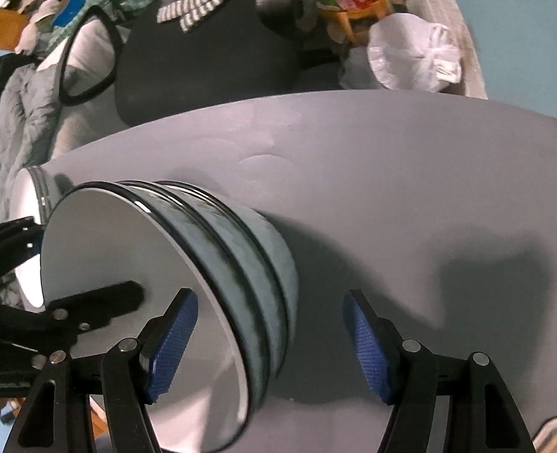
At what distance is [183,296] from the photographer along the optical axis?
10.2 centimetres

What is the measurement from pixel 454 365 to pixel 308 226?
100 mm

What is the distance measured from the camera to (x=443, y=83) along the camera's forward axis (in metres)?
0.359

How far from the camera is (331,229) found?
0.136 metres

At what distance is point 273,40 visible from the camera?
34.4 cm

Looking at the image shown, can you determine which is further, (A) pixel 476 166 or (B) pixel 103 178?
(B) pixel 103 178

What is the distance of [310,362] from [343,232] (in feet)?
0.283

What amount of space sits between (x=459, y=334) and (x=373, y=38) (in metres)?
0.553

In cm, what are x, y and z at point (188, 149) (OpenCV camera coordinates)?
(-6.0, -5.2, 16.2)

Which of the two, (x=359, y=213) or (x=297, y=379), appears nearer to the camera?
(x=359, y=213)

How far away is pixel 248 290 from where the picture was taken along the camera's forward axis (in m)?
0.067

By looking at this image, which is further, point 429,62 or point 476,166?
point 429,62

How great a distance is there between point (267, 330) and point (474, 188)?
0.123 m

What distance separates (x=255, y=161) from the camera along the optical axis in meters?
0.147

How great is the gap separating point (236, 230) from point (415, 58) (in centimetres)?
50.8

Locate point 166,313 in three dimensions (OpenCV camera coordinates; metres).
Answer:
(-0.043, 0.034, 0.090)

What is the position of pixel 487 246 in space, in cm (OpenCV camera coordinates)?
(11.4, 1.1, 10.7)

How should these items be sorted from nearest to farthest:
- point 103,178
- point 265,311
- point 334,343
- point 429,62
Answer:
1. point 265,311
2. point 334,343
3. point 103,178
4. point 429,62

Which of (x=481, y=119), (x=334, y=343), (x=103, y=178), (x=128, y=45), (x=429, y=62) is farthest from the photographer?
(x=128, y=45)

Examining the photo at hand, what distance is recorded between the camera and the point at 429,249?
4.70 inches

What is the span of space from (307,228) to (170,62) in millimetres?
495

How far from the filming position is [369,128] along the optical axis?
0.123 m

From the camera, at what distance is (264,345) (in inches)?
2.68
